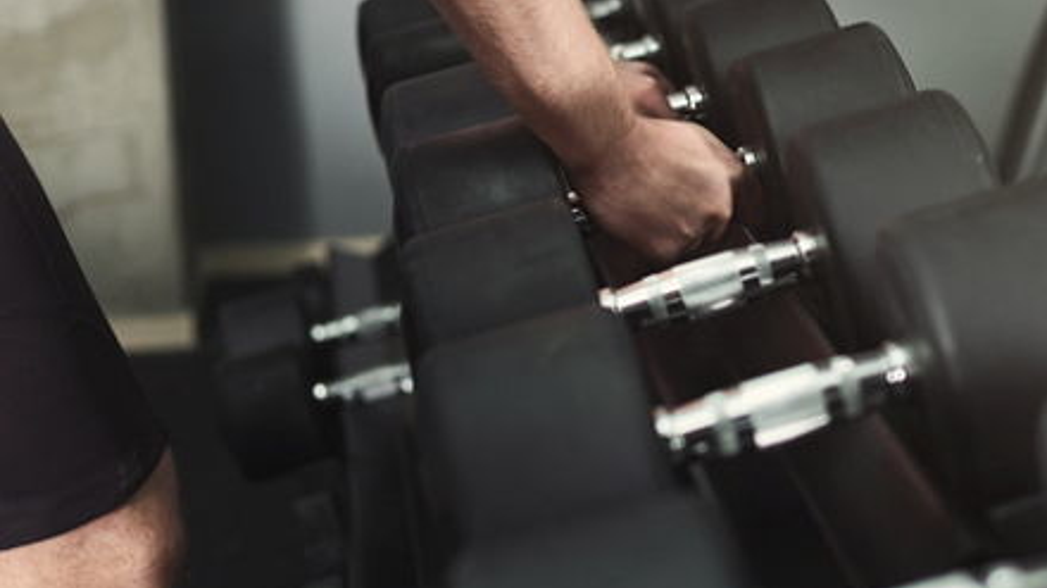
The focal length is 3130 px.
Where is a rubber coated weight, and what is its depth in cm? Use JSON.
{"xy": [841, 260], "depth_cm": 163.8}
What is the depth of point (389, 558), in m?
2.405
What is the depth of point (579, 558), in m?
1.306
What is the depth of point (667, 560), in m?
1.304
